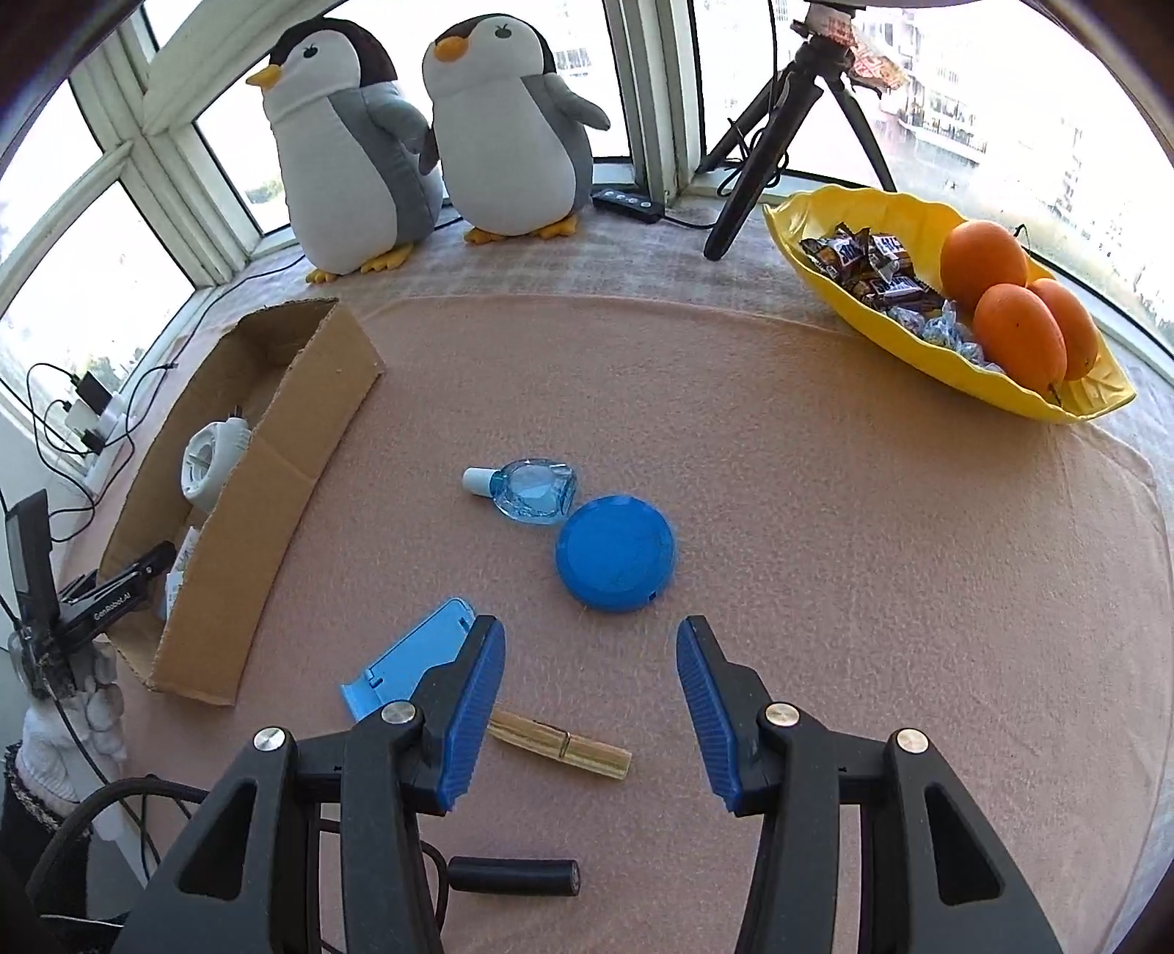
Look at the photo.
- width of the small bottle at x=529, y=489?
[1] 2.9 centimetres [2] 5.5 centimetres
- [1] 2.9 centimetres
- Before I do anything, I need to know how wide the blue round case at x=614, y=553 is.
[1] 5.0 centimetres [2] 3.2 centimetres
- [1] 5.0 centimetres
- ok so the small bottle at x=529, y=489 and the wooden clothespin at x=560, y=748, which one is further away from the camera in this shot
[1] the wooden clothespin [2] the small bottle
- [2] the small bottle
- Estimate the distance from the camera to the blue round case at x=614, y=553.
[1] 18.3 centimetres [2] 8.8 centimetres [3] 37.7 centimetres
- [1] 18.3 centimetres
